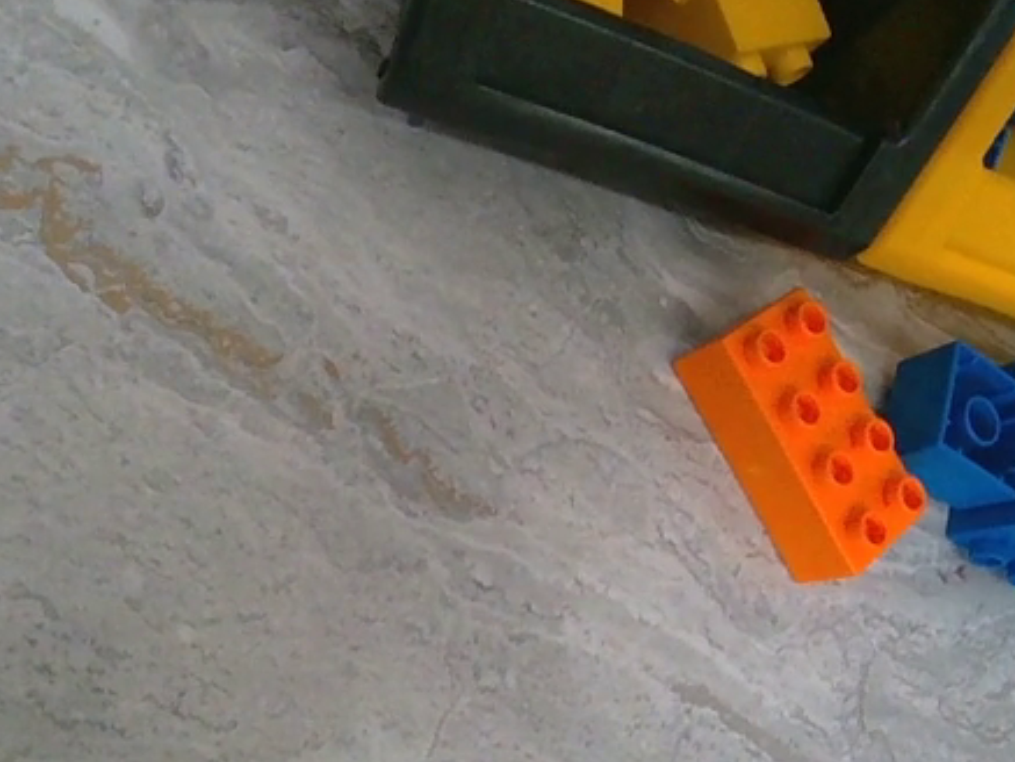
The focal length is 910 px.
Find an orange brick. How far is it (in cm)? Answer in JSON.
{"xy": [809, 433], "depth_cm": 21.0}
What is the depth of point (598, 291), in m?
0.216
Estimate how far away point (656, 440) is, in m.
0.216
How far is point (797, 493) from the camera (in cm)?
21.0
